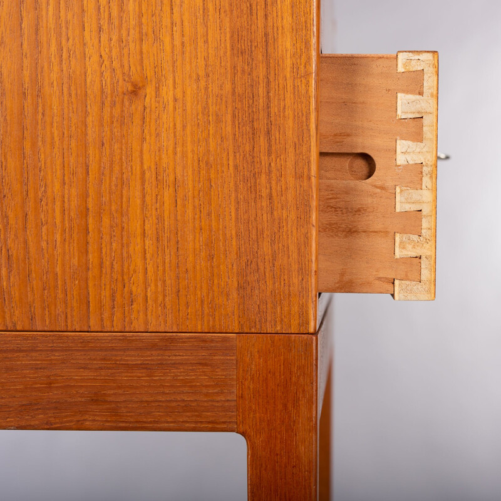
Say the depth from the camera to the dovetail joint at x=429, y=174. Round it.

That's 18 in.

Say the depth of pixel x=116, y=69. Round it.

That's 17 in.

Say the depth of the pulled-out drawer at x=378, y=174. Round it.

That's 18 in.

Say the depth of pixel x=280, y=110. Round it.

That's 17 in.

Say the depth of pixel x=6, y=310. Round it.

That's 17 in.

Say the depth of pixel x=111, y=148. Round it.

That's 17 in.

